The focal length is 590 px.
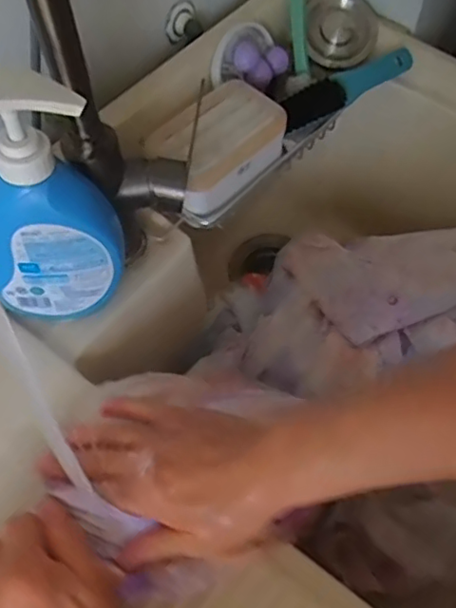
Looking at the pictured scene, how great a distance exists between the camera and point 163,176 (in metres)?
0.460

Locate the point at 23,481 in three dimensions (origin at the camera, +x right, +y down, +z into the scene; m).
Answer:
(-0.147, 0.127, 0.440)

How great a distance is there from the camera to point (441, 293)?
0.568 m

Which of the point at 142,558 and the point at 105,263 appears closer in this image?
the point at 142,558

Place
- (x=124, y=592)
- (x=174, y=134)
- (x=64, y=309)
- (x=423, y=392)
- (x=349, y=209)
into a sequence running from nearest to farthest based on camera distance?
(x=423, y=392) → (x=124, y=592) → (x=64, y=309) → (x=174, y=134) → (x=349, y=209)

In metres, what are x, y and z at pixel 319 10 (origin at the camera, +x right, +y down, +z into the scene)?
(0.100, -0.321, 0.635)

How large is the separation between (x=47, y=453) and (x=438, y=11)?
644 millimetres

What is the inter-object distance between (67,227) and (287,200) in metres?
0.446

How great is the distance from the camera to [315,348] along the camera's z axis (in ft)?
1.935

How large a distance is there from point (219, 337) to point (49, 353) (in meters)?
0.198

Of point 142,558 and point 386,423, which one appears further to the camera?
point 142,558

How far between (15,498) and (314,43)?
528 mm

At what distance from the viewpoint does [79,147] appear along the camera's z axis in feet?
1.356

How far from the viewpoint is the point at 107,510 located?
1.283ft

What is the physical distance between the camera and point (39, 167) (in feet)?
1.207

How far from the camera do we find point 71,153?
416mm

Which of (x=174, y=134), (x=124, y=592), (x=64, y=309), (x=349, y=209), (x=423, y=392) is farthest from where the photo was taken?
(x=349, y=209)

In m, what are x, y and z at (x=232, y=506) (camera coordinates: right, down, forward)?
(0.003, 0.125, 0.371)

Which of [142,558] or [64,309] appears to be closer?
[142,558]

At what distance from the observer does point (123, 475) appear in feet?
1.306

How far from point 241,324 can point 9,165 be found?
0.316 metres

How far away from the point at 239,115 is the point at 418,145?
0.759ft

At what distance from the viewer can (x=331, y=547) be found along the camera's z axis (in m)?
0.533
